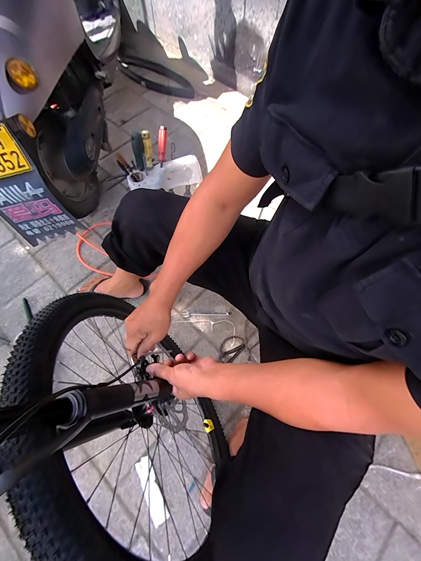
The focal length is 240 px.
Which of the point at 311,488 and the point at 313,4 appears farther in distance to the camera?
the point at 311,488

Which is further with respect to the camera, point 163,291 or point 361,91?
point 163,291

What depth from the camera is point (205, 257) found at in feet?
1.533

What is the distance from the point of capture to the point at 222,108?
1.319m

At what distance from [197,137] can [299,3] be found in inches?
45.96

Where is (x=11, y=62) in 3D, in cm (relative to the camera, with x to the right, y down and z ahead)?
(-49.7, -54.6, 60.2)

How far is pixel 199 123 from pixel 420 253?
4.677ft

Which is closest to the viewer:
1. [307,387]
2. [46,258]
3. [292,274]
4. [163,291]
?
[292,274]

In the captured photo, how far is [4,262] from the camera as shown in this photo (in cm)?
97.5

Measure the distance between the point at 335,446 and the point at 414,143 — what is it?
1.248 feet

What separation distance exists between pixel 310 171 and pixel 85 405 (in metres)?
0.354

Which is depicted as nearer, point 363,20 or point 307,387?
point 363,20

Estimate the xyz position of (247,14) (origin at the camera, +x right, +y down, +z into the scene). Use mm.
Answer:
(167, -1193, 1081)

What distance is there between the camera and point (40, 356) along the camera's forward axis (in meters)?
0.347

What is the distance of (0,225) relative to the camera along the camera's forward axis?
3.388ft

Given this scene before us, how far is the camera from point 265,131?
250mm

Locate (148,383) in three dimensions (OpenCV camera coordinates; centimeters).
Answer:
(-11.2, 18.5, 43.4)

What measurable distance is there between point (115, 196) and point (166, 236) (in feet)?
2.318

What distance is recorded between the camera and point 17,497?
24.8 centimetres

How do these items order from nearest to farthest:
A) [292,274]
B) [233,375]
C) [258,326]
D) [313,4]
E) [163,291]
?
[313,4], [292,274], [233,375], [163,291], [258,326]

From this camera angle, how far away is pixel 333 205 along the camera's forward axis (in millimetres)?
215

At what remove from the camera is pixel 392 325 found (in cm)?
19.6

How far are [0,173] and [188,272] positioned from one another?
25.80 inches
